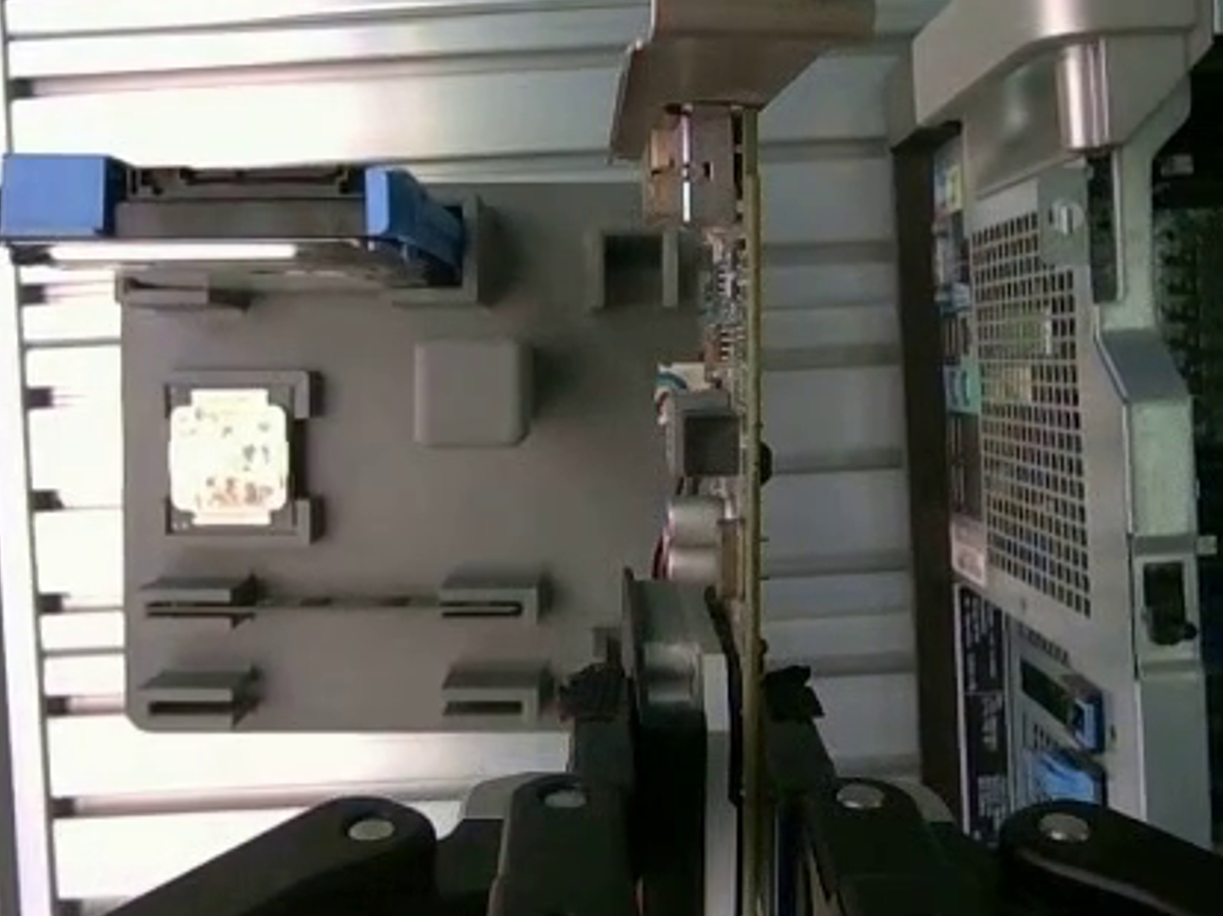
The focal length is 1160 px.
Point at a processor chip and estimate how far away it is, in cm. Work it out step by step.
Location: (231, 428)
Endpoints: (229, 390), (229, 525)
Span in the image = 525 − 390 = 135 px
Real span ≈ 5.0 cm
Depth = focal length × real span / span in the image = 1160 × 5.0 / 135 = 43.0 cm
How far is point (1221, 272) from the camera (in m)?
0.425
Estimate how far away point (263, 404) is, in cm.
42.5
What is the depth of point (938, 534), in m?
0.427
